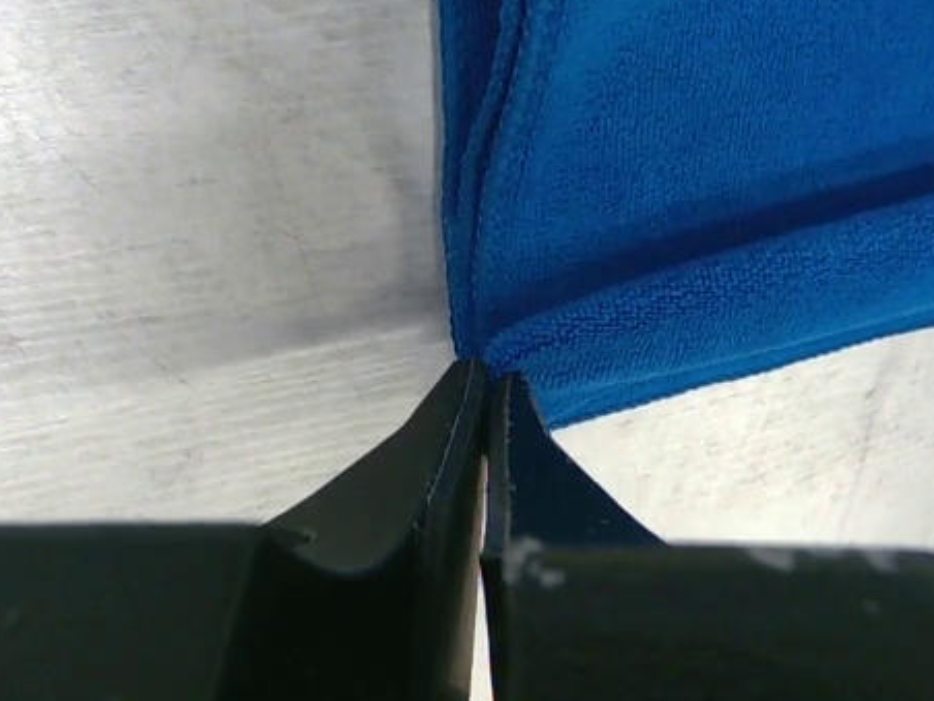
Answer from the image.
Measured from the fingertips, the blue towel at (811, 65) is 0.091 meters away.
